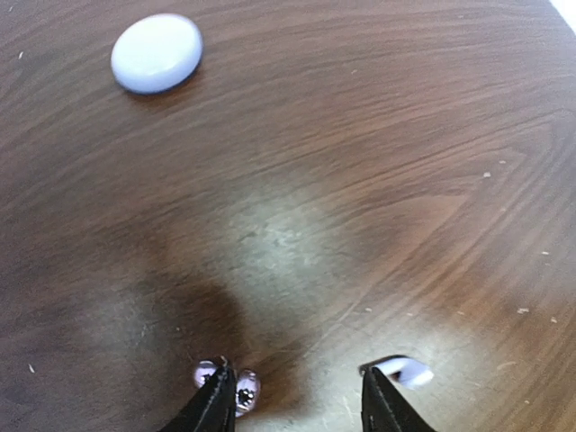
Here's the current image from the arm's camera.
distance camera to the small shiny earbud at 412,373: 122 mm
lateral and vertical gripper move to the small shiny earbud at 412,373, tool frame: 53 mm to the right / 26 mm down
